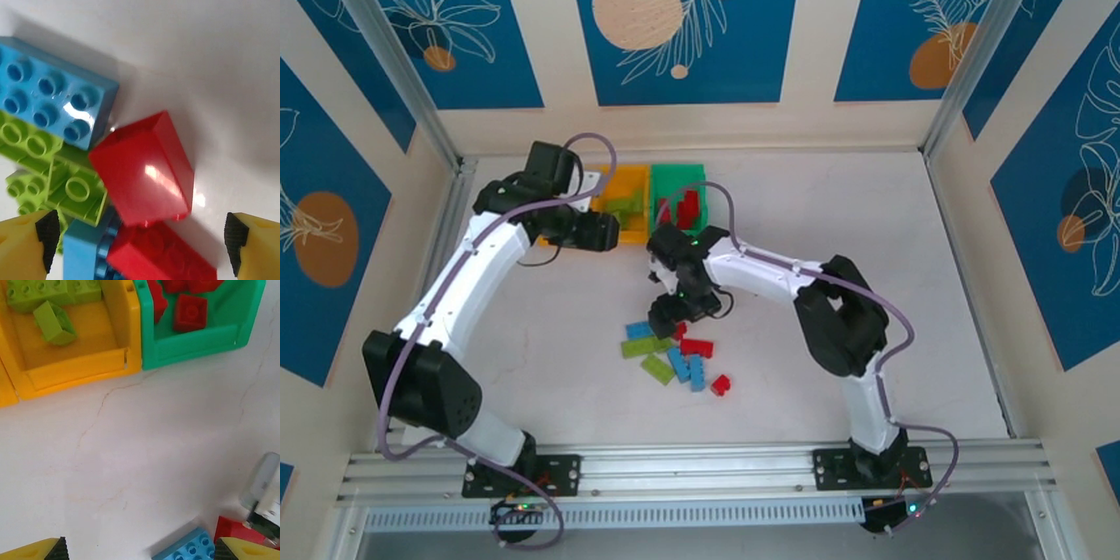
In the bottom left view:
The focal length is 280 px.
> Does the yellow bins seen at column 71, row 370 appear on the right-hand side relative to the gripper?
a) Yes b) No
b)
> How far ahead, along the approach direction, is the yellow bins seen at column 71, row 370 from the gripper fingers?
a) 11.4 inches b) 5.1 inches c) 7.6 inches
c)
